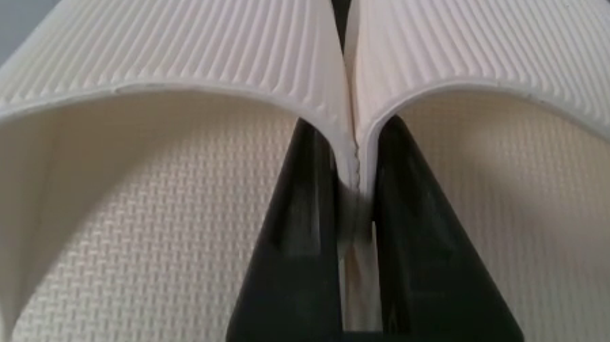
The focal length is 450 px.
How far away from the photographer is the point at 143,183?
138 mm

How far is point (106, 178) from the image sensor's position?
0.455 ft

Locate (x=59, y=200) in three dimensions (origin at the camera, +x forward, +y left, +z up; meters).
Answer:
(0.132, 0.072, -0.008)

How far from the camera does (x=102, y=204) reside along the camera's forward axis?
0.14 meters

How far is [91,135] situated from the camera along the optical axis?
14.0 cm

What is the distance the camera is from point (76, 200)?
13.4 cm

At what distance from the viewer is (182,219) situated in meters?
0.13

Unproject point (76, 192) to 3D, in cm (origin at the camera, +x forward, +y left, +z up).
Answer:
(13.6, 6.9, -0.6)

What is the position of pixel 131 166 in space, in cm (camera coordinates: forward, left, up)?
(14.0, 5.4, 0.2)

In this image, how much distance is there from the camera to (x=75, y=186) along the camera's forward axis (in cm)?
13.6

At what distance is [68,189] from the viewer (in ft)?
0.45

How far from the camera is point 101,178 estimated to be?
0.14 m
